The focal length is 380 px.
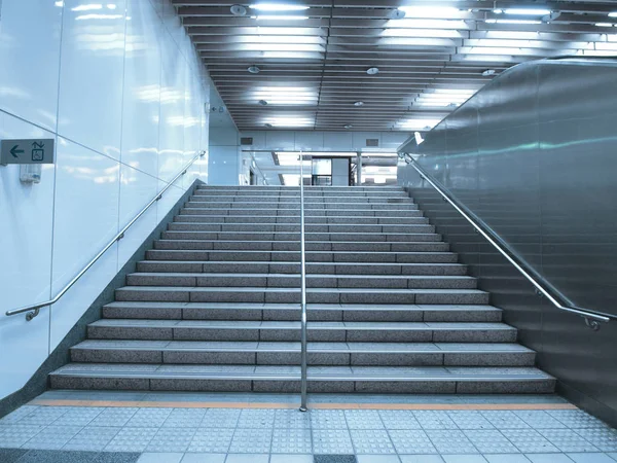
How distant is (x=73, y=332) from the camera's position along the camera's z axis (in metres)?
3.44

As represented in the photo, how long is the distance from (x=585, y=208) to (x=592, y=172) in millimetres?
268

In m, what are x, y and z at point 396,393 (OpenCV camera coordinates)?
(0.72, 1.33, 3.11)

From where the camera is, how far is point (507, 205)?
3.89m

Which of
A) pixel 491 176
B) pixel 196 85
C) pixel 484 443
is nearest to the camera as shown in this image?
pixel 484 443

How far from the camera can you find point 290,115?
466 inches

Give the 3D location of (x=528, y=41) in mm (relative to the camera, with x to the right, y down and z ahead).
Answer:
(4165, -3600, 7195)

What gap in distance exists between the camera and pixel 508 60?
7.82 m

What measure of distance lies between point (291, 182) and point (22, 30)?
18.4 m

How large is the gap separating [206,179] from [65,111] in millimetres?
5559

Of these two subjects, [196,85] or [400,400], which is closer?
[400,400]

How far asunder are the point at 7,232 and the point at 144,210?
2203 mm

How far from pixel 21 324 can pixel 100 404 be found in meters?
0.83

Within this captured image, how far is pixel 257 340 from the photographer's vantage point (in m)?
3.62

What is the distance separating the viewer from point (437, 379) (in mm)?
3105

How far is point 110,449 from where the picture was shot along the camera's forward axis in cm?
234

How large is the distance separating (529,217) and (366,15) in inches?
176

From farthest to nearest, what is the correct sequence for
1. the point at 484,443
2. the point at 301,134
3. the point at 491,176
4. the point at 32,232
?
the point at 301,134, the point at 491,176, the point at 32,232, the point at 484,443

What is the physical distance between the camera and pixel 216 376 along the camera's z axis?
3.10 m

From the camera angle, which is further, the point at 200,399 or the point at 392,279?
the point at 392,279

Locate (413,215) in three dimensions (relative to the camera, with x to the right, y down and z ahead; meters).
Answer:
(1.75, -0.26, 6.30)

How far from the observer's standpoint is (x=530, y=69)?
3.56 m

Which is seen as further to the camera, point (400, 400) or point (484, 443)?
point (400, 400)
